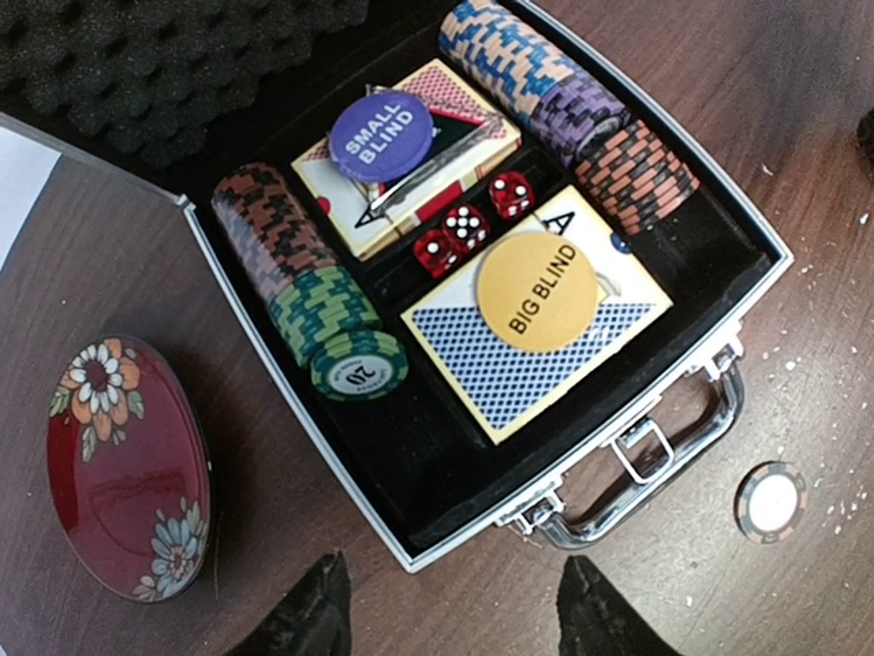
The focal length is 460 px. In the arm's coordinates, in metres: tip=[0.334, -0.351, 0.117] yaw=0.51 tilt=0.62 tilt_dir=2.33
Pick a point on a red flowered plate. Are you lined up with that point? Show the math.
Red flowered plate: at (129, 465)
Going straight down, the gripper lands at: (485, 517)
Gap right in the image: about -0.210 m
Gap up in the image: about 0.000 m
Image right, in the arm's axes = (cos(yaw), sin(yaw)) = (cos(0.51), sin(0.51)) = (0.873, 0.488)
Image up, in the arm's axes = (-sin(yaw), cos(yaw)) = (-0.488, 0.873)
Move = gap right * image right + gap up * image up = -0.210 * (0.873, 0.488) + 0.000 * (-0.488, 0.873) = (-0.183, -0.102) m
Target = tip + move = (0.334, -0.351) + (-0.183, -0.102) = (0.151, -0.453) m
Length of the move = sqrt((-0.183)^2 + (-0.102)^2) = 0.210 m
Lined up (within 0.02 m)? 0.210 >= 0.02, so no
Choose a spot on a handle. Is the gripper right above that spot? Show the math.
Handle: at (568, 536)
Going straight down, the gripper lands at: (485, 517)
Gap right in the image: about 0.032 m
Gap up in the image: about -0.012 m
Image right, in the arm's axes = (cos(yaw), sin(yaw)) = (cos(0.51), sin(0.51)) = (0.873, 0.488)
Image up, in the arm's axes = (-sin(yaw), cos(yaw)) = (-0.488, 0.873)
Move = gap right * image right + gap up * image up = 0.032 * (0.873, 0.488) + (-0.012) * (-0.488, 0.873) = (0.034, 0.005) m
Target = tip + move = (0.334, -0.351) + (0.034, 0.005) = (0.368, -0.346) m
Length of the move = sqrt(0.034^2 + 0.005^2) = 0.034 m
Lined up (within 0.02 m)? 0.034 >= 0.02, so no
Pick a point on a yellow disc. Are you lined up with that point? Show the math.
Yellow disc: at (538, 283)
Going straight down, the gripper lands at: (485, 517)
Gap right in the image: about 0.020 m
Gap up in the image: about 0.087 m
Image right, in the arm's axes = (cos(yaw), sin(yaw)) = (cos(0.51), sin(0.51)) = (0.873, 0.488)
Image up, in the arm's axes = (-sin(yaw), cos(yaw)) = (-0.488, 0.873)
Move = gap right * image right + gap up * image up = 0.020 * (0.873, 0.488) + 0.087 * (-0.488, 0.873) = (-0.025, 0.086) m
Target = tip + move = (0.334, -0.351) + (-0.025, 0.086) = (0.309, -0.265) m
Length of the move = sqrt((-0.025)^2 + 0.086^2) = 0.090 m
Lined up (within 0.02 m)? 0.090 >= 0.02, so no
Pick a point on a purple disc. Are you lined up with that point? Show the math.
Purple disc: at (380, 137)
Going straight down, the gripper lands at: (485, 517)
Gap right in the image: about -0.043 m
Gap up in the image: about 0.152 m
Image right, in the arm's axes = (cos(yaw), sin(yaw)) = (cos(0.51), sin(0.51)) = (0.873, 0.488)
Image up, in the arm's axes = (-sin(yaw), cos(yaw)) = (-0.488, 0.873)
Move = gap right * image right + gap up * image up = -0.043 * (0.873, 0.488) + 0.152 * (-0.488, 0.873) = (-0.112, 0.112) m
Target = tip + move = (0.334, -0.351) + (-0.112, 0.112) = (0.222, -0.239) m
Length of the move = sqrt((-0.112)^2 + 0.112^2) = 0.158 m
Lined up (within 0.02 m)? 0.158 >= 0.02, so no
